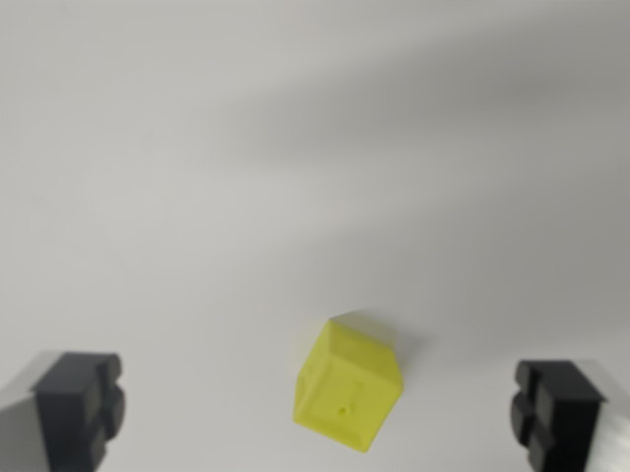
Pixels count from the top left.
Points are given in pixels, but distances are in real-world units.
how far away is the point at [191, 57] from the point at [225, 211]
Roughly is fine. roughly 102 mm
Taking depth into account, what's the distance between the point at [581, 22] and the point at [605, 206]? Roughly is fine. roughly 123 mm
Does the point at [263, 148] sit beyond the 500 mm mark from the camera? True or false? false
